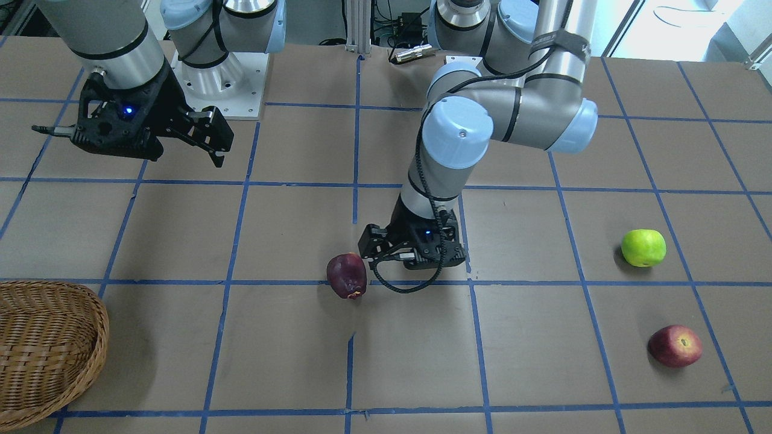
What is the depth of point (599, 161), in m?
1.038
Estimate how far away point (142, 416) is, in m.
0.714
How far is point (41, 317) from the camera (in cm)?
77.1
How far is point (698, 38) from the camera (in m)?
2.578
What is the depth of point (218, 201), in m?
0.937
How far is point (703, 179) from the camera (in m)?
1.030
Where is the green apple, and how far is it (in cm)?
(643, 248), 84.6 cm
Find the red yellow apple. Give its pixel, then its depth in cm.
(676, 346), 75.8 cm
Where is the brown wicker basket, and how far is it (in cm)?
(54, 334), 75.7 cm
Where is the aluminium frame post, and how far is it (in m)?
(359, 12), 1.090 m
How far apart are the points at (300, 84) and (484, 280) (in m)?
0.701
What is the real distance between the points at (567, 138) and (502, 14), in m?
0.513
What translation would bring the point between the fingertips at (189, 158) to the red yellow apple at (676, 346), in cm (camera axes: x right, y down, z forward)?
80.3, 31.5, 16.0
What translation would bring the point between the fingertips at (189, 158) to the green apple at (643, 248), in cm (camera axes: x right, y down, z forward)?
79.6, 14.5, 24.7
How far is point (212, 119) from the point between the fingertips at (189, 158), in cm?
12.0
